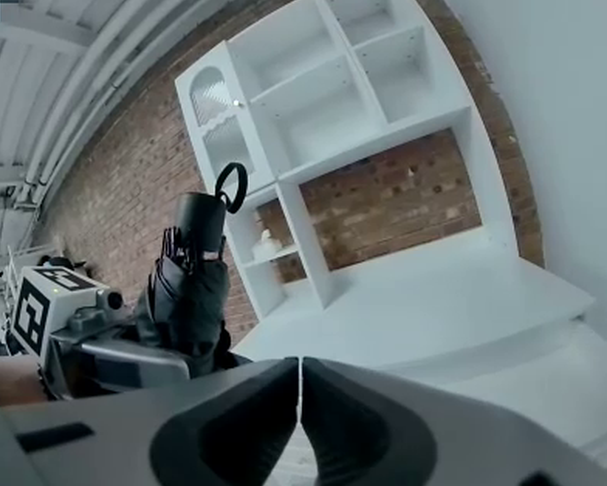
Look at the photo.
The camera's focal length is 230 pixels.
Operator: Looking at this photo, what's the depth of the spot at (240, 136)? Roughly is fine.
Robot: Around 85 cm.
Operator: Find which of the spot at (186, 178) and the spot at (429, 175) lies farther from the camera.
Robot: It's the spot at (186, 178).
Operator: Which is the far one, the spot at (116, 229) or the spot at (493, 123)?
Robot: Looks like the spot at (116, 229).
Operator: In this picture, how far from the camera is the spot at (468, 265)? Roughly is fine.
Robot: It's roughly 71 cm from the lens.
Operator: Need depth of the spot at (106, 243) from the camera. Roughly is fine.
Robot: Roughly 175 cm from the viewpoint.
